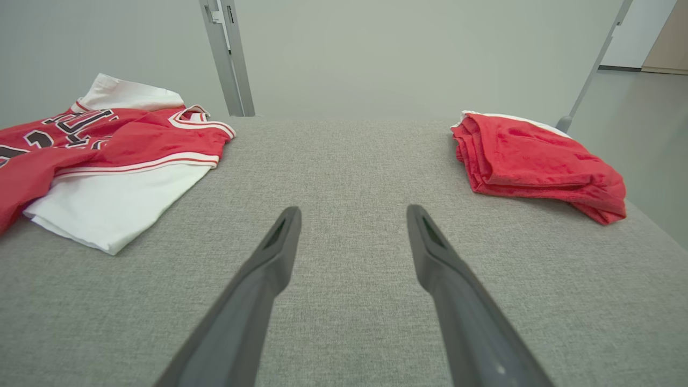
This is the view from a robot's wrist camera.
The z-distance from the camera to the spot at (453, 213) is 9.5 in.
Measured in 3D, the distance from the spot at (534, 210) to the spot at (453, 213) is 3.3 in.
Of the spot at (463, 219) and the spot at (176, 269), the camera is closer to the spot at (176, 269).
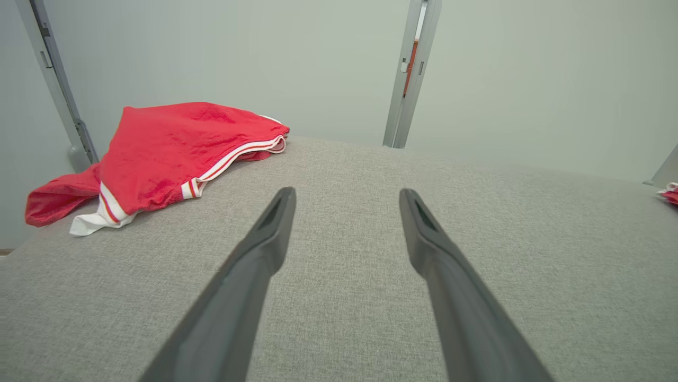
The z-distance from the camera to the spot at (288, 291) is 8.5 in.
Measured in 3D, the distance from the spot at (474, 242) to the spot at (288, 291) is 8.0 in.
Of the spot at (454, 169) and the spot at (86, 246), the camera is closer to the spot at (86, 246).
